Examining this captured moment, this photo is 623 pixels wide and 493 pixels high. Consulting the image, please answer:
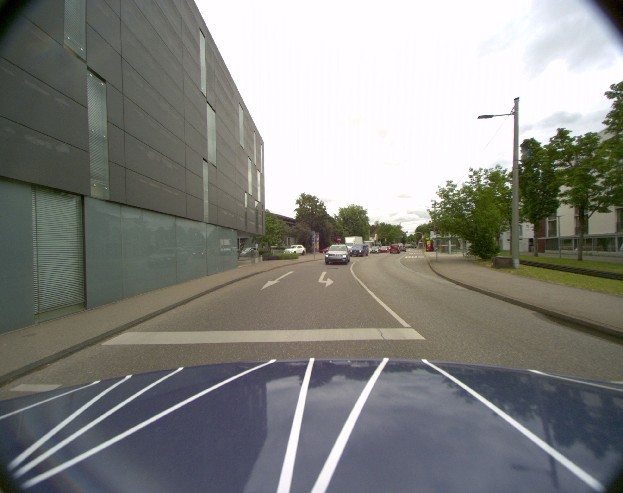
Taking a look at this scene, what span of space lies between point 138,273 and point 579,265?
25097mm

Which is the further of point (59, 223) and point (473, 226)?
point (473, 226)

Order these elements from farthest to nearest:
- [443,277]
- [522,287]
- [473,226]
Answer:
[473,226], [443,277], [522,287]

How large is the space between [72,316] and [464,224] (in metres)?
20.2

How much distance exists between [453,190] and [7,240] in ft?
70.5

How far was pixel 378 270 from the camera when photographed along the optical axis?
14.9m

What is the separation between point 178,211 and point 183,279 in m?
2.87

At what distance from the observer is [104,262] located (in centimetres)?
591

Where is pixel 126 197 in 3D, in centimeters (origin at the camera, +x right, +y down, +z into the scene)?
(-549, -150, 646)

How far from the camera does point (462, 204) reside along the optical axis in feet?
51.7

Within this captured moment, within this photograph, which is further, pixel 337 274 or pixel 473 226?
pixel 473 226

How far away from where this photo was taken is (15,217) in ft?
13.6

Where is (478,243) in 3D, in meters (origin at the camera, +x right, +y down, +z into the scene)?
(12.71, -0.37, 16.78)

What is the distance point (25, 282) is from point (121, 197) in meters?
2.92

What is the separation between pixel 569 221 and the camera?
29.0 metres

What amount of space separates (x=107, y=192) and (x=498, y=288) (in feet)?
42.1

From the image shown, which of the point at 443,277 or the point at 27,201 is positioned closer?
the point at 27,201

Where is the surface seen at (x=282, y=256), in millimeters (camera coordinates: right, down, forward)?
(-3434, 861, 24798)

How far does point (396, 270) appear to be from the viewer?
15260 millimetres

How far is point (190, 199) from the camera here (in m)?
9.65

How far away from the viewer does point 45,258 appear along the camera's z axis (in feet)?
15.2

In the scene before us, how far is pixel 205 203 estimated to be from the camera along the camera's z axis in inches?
447

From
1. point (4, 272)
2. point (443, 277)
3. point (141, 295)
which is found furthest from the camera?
point (443, 277)
